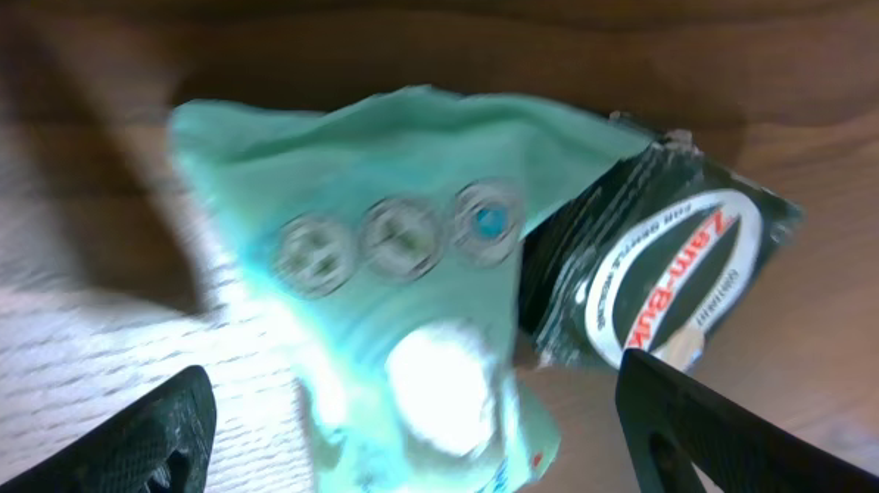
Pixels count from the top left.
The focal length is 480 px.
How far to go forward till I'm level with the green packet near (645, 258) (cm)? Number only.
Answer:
2.5
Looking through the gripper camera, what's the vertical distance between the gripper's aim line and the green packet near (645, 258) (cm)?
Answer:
1.9 up
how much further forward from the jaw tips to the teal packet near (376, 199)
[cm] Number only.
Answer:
0.6
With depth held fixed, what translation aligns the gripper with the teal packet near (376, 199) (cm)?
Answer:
0.5 to the left, 4.1 up
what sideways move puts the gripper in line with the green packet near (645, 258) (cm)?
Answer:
5.6 to the right
